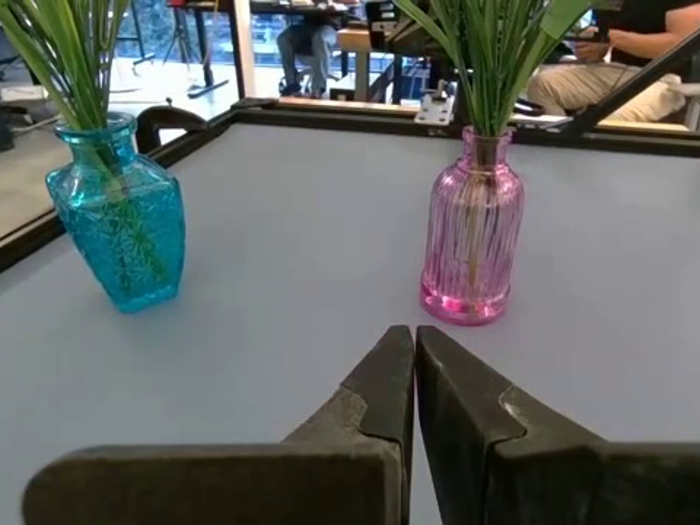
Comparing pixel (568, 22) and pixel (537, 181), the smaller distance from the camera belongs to pixel (568, 22).
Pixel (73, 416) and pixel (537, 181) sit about 51.5 centimetres from each other.
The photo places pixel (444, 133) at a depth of 70.0 centimetres.
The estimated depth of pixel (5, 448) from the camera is 25.5 centimetres.
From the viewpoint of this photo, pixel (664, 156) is 64.2 centimetres away.
